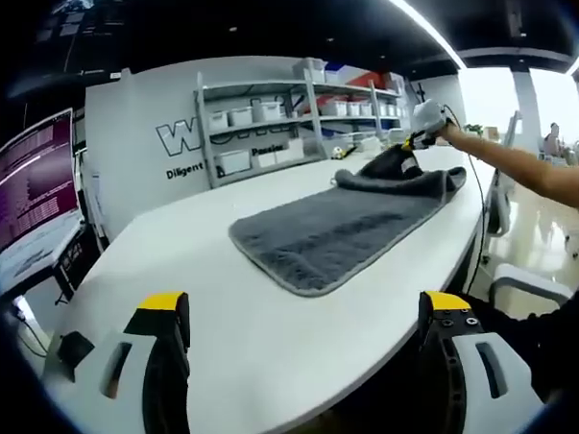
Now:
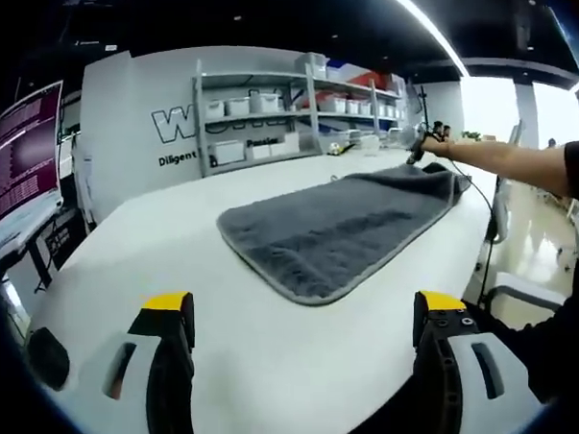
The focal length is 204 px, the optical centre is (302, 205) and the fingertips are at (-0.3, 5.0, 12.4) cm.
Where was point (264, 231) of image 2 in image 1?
[271, 238]
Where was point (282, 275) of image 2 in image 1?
[287, 273]
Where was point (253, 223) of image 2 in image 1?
[262, 231]
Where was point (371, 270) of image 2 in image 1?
[361, 266]
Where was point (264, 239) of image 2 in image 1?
[271, 245]
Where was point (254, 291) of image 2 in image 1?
[262, 289]
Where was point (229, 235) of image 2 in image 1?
[241, 243]
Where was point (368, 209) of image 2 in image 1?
[363, 213]
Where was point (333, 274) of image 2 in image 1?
[329, 270]
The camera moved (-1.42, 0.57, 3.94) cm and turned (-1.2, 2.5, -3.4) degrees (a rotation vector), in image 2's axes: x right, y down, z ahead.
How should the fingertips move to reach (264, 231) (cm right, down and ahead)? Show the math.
Match in image 1: (271, 238)
Lens distortion: small
With the camera's turn undone = (271, 238) rotated by (1.2, -2.5, 3.4) degrees = (260, 232)
Parallax in x = 260 - 264 = -4 px, too small to triangulate
Depth ≈ 29.6 cm
Right of the camera = (x - centre x) * depth / focal length = (264 - 302) * 29.6 / 204 = -5.5 cm
Down from the camera = (y - centre y) * depth / focal length = (231 - 205) * 29.6 / 204 = 3.8 cm
Offset = (right, down, depth) - fingertips = (-5.5, 3.8, 29.6) - (-0.3, 5.0, 12.4) = (-5.2, -1.2, 17.2) cm
Would the fingertips close on that exact spot? no
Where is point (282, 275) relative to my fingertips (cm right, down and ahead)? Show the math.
Match in image 1: (287, 273)
Lens distortion: small
With the camera's turn undone = (287, 273) rotated by (1.2, -2.5, 3.4) degrees = (274, 267)
Parallax in x = 274 - 282 = -8 px, too small to triangulate
Depth ≈ 19.3 cm
Right of the camera ≈ -1.9 cm
Down from the camera ≈ 6.9 cm
Offset = (right, down, depth) - fingertips = (-1.9, 6.9, 19.3) - (-0.3, 5.0, 12.4) = (-1.6, 1.9, 6.9) cm
Would the fingertips close on that exact spot? no
